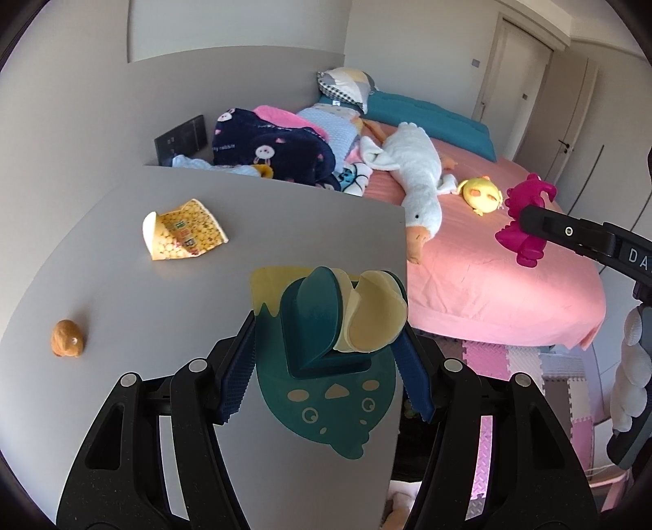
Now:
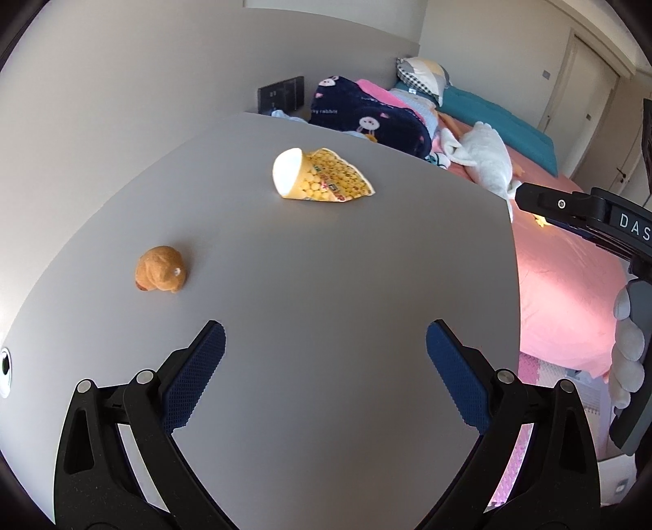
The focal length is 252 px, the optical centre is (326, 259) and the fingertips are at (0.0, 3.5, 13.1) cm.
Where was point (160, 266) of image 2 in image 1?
[61, 338]
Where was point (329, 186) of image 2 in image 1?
[185, 243]
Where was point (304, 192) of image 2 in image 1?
[162, 254]
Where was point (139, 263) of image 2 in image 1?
[52, 335]
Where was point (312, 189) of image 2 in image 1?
[167, 250]
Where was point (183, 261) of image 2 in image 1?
[80, 330]
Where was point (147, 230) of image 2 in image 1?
[57, 304]
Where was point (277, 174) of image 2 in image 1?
[145, 238]
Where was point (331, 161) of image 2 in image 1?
[196, 212]
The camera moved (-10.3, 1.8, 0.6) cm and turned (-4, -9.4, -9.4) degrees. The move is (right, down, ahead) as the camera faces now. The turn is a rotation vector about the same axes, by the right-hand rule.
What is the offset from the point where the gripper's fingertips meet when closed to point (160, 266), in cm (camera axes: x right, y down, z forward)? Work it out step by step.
In image 1: (61, 338)
Lens distortion: too large to triangulate
Depth by eye ≈ 15.4 cm
Right of the camera ≈ -12.1 cm
Down from the camera ≈ 0.5 cm
From the fingertips = (right, down, depth) - fingertips = (-12.1, 0.5, 15.4) - (0.0, 3.5, 13.1) = (-12.1, -3.0, 2.3) cm
Between the fingers? no
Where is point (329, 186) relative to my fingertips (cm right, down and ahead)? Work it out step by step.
In image 1: (185, 243)
Lens distortion: too large to triangulate
Depth by eye ≈ 23.3 cm
Right of the camera ≈ 0.2 cm
Down from the camera ≈ -6.9 cm
From the fingertips = (right, down, depth) - fingertips = (0.2, -6.9, 23.3) - (0.0, 3.5, 13.1) = (0.2, -10.4, 10.2) cm
Between the fingers? no
